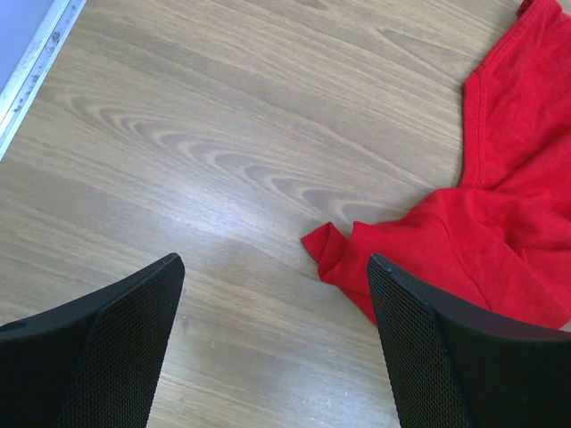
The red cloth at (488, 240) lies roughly 9 in from the fingertips.
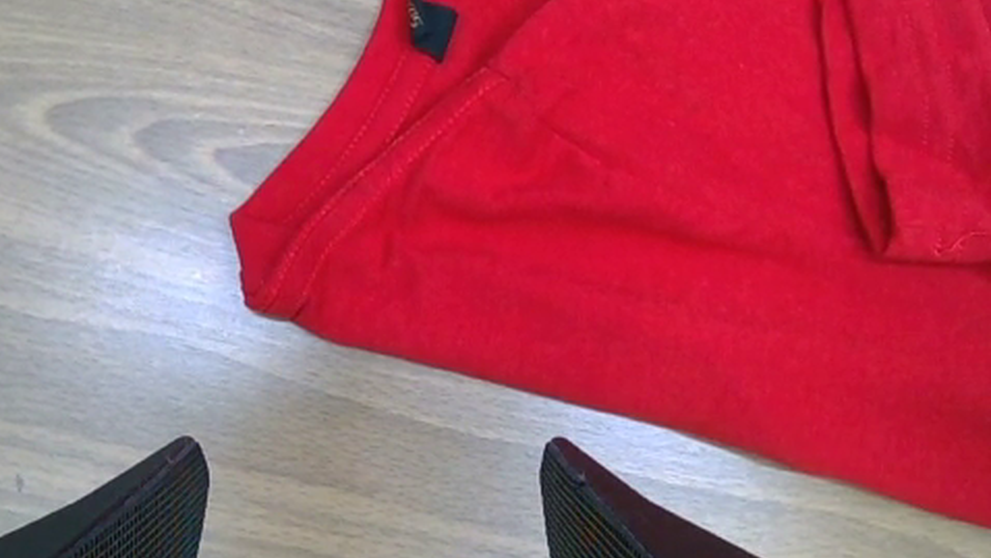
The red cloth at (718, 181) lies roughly 6 in from the fingertips.
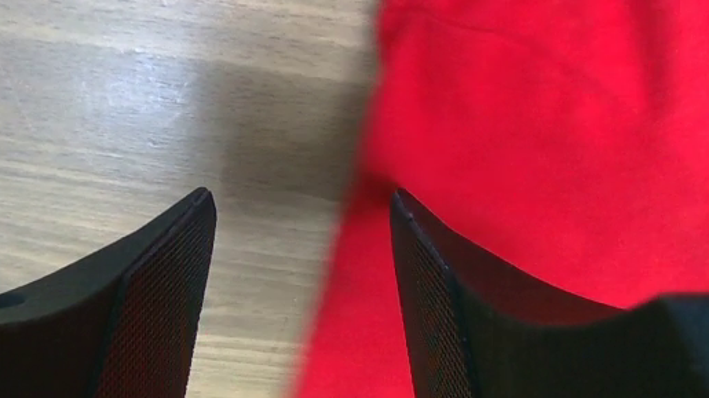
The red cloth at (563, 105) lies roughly 3 in from the fingertips.
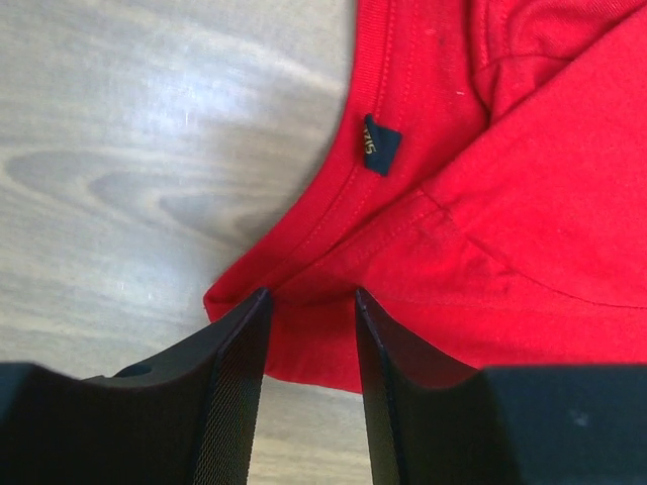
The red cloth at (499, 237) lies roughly 3 in from the fingertips.
